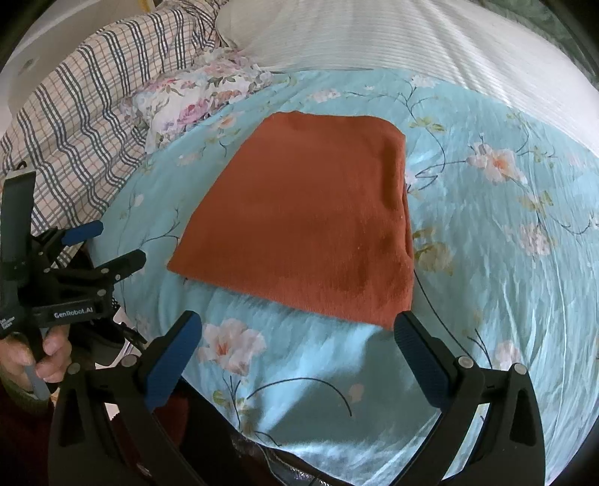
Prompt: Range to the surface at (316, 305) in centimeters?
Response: 16.1

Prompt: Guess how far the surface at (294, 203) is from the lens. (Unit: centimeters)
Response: 21.2

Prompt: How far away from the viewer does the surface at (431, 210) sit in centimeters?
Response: 21.3

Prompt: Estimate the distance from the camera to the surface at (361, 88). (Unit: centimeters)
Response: 37.9

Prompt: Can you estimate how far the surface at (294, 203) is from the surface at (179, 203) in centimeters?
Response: 20.2

